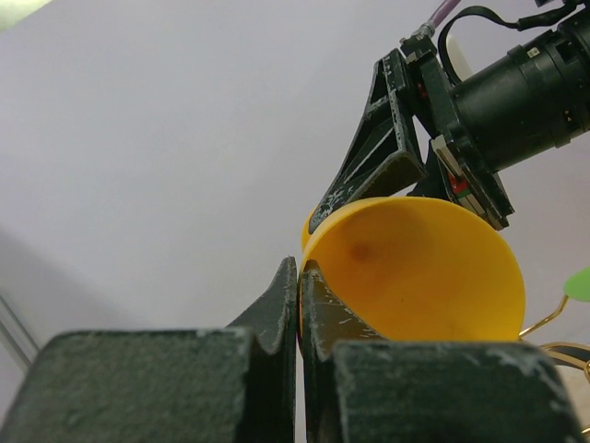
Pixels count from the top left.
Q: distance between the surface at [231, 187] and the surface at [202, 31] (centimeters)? Roughly 25.0 centimeters in a straight line.
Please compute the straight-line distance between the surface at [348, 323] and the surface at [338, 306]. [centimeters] Close to 1.1 centimeters.
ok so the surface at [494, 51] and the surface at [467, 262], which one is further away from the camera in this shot Looks like the surface at [494, 51].
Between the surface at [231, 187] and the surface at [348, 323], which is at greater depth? That's the surface at [231, 187].
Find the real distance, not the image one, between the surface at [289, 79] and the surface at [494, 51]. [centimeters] Just about 34.3 centimeters.
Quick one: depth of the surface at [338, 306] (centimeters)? It's 9.4 centimeters away.
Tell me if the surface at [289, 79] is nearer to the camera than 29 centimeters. No.
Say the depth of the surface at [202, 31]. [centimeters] Maybe 56.6 centimeters.
